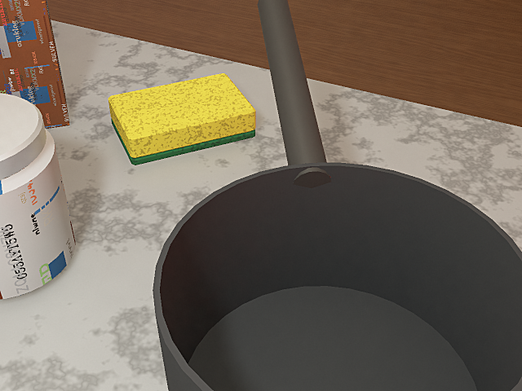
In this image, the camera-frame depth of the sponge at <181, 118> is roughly 52 cm.
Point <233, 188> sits 35 cm from the camera.
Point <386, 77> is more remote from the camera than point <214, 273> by 187 cm.
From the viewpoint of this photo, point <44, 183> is 38 cm away.
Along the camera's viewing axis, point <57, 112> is 55 cm out.
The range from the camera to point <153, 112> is 53 cm.
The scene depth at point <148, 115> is 53 cm.
